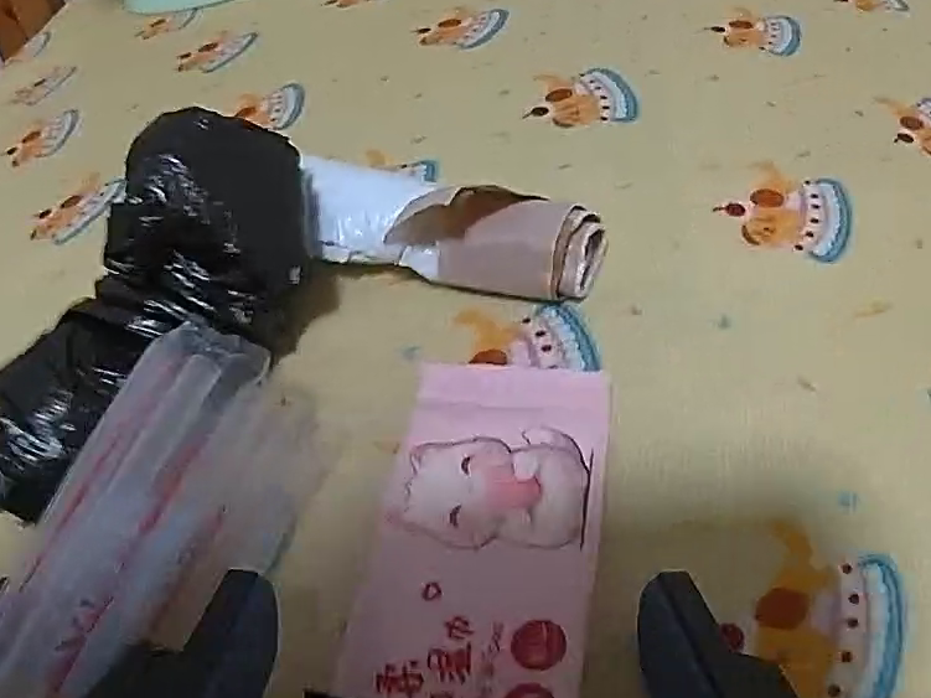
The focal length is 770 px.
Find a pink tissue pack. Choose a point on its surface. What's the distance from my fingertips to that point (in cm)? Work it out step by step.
Where the fingertips would meet: pixel (461, 606), depth ≈ 12.9 cm
Pink tissue pack: pixel (464, 635), depth ≈ 12.9 cm
Ahead = object depth - fingertip depth = 12.9 - 12.9 = 0.0 cm
Right of the fingertips ≈ 0.0 cm
Down from the fingertips ≈ 0.5 cm
Total distance = √(ahead² + right² + down²) = √(0.0² + 0.0² + 0.5²) = 0.5 cm
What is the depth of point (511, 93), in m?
0.241
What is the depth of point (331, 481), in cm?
15.5
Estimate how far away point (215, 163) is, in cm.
15.5
